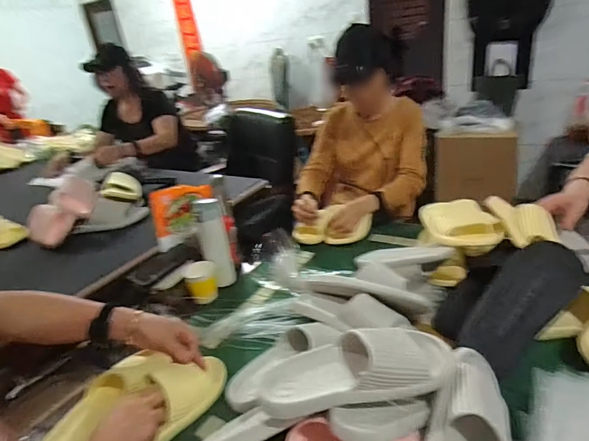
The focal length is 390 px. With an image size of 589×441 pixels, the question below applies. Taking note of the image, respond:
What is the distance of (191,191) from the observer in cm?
100.7

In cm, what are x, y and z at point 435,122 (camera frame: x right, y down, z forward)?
(80.2, -55.9, 220.3)

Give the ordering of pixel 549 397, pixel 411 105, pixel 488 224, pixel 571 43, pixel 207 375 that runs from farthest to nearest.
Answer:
pixel 571 43 > pixel 411 105 > pixel 488 224 > pixel 207 375 > pixel 549 397

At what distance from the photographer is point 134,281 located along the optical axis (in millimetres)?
955

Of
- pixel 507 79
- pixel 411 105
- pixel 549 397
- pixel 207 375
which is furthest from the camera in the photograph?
pixel 507 79

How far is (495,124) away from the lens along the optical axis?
2.094 m

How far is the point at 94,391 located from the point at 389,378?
0.504 meters

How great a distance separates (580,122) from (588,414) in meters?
1.869

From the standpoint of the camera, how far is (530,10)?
1881mm

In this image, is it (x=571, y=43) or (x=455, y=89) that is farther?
(x=455, y=89)

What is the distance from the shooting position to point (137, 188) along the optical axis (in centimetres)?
123.5

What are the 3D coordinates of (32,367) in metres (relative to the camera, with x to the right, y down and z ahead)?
(-0.469, 0.263, 0.709)

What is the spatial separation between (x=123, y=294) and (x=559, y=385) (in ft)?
2.840

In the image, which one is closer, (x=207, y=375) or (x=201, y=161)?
(x=207, y=375)

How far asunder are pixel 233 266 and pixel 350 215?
1.089ft

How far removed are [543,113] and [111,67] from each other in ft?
6.899

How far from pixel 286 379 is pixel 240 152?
125.8 centimetres

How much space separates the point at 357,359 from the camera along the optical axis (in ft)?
1.841

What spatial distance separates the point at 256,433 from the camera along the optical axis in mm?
528

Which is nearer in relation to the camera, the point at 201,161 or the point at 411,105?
the point at 411,105

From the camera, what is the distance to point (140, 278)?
968mm

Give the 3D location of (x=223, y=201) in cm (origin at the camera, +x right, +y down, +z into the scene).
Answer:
(-19.6, -5.2, 107.3)

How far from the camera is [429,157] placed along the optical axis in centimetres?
217.0
